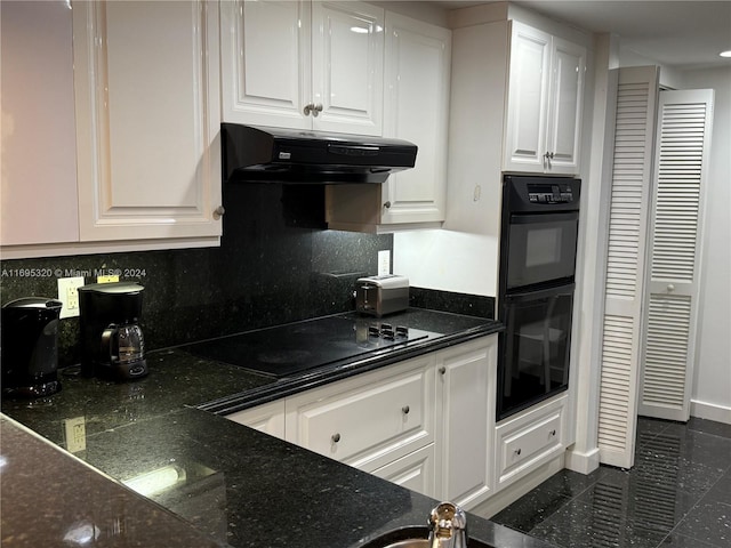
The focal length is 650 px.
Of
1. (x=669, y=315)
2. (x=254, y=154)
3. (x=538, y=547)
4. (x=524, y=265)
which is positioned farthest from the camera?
(x=669, y=315)

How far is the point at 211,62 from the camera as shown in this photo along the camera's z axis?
6.97ft

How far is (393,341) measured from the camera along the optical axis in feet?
8.55

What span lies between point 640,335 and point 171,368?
102 inches

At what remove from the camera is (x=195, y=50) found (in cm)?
208

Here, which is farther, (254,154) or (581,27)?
(581,27)

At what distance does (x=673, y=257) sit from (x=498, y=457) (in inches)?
86.9

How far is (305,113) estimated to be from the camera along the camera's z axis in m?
2.45

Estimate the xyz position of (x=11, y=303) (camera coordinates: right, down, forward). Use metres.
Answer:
(-1.01, 0.08, 1.87)

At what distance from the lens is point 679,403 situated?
4.55 meters

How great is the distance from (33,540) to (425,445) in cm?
211

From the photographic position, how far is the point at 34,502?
2.69ft

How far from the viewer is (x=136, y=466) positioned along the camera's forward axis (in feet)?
4.64

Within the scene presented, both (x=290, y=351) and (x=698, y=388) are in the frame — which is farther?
(x=698, y=388)

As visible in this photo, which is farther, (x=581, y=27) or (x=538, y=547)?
(x=581, y=27)

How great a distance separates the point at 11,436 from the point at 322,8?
6.31 feet

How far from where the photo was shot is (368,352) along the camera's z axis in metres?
2.44

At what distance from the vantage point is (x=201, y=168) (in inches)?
84.2

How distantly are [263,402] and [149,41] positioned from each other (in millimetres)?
1139

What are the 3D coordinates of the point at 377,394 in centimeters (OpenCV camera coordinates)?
(4, 45, 244)

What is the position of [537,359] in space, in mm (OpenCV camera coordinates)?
(877, 434, 3326)

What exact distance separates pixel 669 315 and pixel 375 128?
289 centimetres

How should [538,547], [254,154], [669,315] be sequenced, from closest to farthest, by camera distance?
1. [538,547]
2. [254,154]
3. [669,315]
